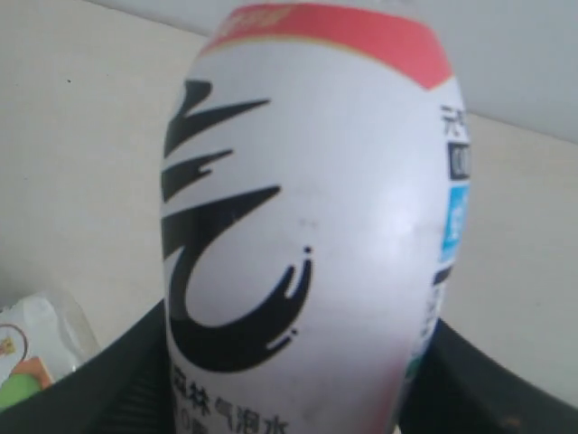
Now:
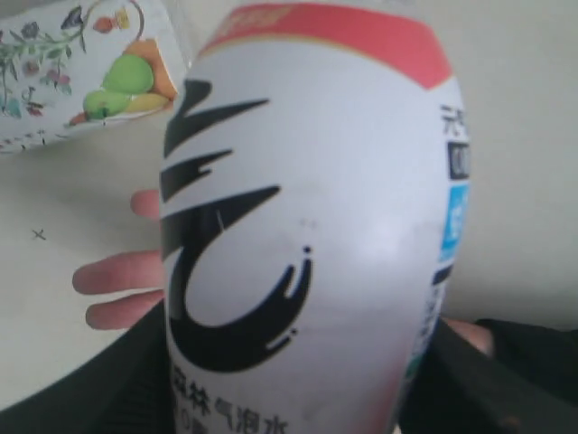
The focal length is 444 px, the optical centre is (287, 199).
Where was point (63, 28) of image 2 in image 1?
out of view
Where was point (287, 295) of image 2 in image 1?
moved
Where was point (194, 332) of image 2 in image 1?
on the gripper
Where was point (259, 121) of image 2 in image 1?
moved
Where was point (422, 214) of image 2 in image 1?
moved
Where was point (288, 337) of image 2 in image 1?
moved
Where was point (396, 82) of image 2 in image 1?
moved
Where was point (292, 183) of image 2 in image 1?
moved
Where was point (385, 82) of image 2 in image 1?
moved
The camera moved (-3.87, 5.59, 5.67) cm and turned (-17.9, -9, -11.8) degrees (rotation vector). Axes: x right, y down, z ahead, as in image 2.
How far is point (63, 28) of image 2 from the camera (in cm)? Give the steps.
Same point in image 1: out of view, so can't triangulate
Depth ≈ 20.4 cm
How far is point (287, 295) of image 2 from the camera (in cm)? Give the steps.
Same point in image 1: it moved, so can't triangulate
Depth ≈ 6.5 cm
